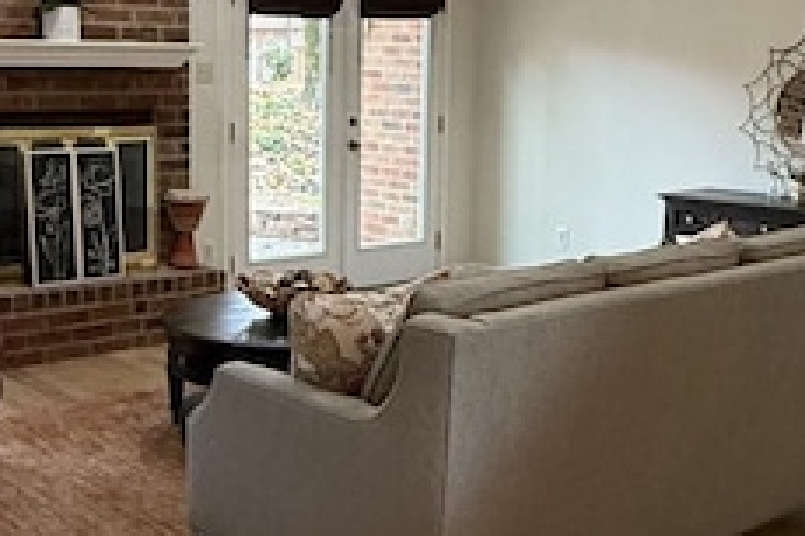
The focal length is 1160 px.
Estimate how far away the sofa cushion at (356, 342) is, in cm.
263.9
